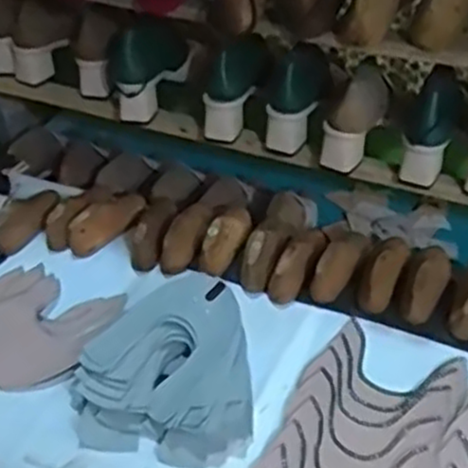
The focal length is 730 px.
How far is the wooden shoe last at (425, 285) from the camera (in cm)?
93.8
